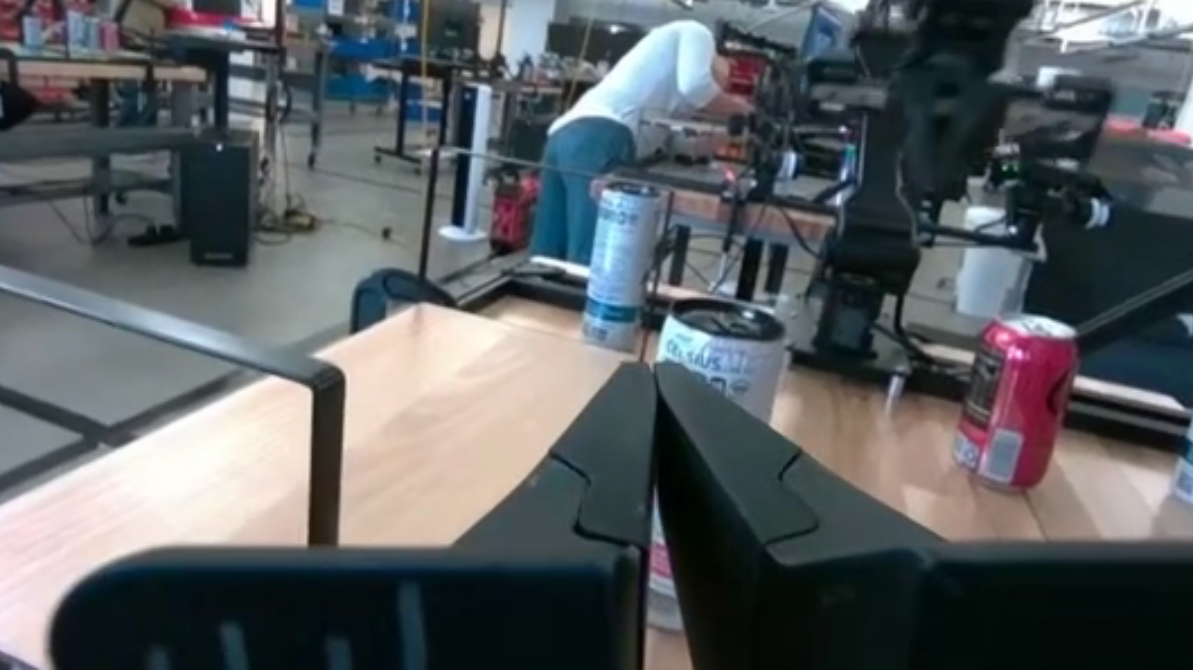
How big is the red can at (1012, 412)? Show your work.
Real span ≈ 12.8 cm
Opposite edges: (995, 484), (1037, 315)
Span in the image = sqrt((1037 - 995)^2 + (484 - 315)^2) = 174 px
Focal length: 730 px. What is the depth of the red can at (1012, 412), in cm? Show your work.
Distance = focal length * real span / span in the image = 730 * 12.8 / 174 = 53.7 cm
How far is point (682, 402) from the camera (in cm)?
9.0
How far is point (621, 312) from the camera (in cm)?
70.0
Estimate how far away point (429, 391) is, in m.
0.47
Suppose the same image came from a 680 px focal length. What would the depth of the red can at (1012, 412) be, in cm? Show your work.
Distance = focal length * real span / span in the image = 680 * 12.8 / 174 = 50.0 cm
